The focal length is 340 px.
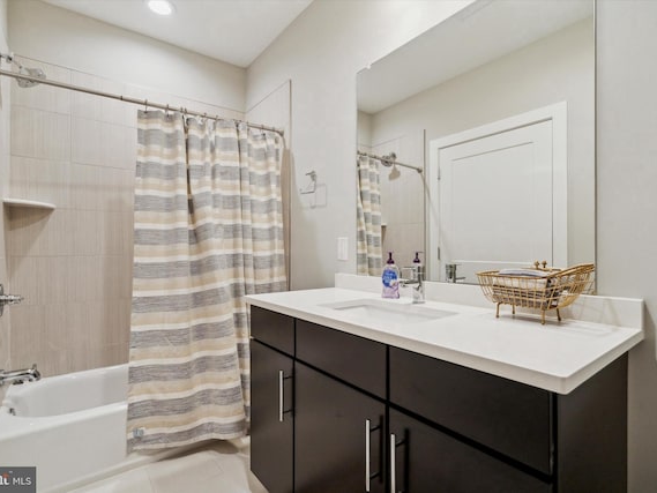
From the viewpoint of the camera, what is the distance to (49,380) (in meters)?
2.01

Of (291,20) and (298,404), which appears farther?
(291,20)

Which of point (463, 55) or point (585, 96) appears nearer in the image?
point (585, 96)

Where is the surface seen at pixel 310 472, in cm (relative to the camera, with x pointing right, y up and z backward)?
(-7, -80, -120)

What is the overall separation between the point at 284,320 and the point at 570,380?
0.96 m

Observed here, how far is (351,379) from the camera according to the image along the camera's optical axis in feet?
3.35

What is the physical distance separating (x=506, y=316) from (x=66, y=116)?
2660 mm

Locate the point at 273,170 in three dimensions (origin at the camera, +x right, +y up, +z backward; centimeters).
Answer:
(-37, 51, -225)

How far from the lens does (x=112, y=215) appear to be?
231 cm

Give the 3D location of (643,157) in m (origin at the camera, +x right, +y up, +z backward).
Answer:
(0.83, 0.23, -0.90)

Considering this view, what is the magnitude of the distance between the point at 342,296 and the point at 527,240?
0.80m

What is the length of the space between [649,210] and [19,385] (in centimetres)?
289

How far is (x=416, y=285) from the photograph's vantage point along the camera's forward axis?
1.41 m

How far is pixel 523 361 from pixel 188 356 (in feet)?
5.60

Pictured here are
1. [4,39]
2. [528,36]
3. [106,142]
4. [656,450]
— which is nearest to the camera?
[656,450]

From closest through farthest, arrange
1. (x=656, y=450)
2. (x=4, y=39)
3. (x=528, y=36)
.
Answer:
(x=656, y=450) < (x=528, y=36) < (x=4, y=39)

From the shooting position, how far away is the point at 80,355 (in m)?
2.17

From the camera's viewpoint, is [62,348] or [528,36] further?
[62,348]

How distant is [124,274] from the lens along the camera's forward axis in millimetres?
2329

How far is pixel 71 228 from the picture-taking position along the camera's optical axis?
7.06 feet

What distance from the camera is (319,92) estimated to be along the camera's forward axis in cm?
203

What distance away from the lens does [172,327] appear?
1823 mm

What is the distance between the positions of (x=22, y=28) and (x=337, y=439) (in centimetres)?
281
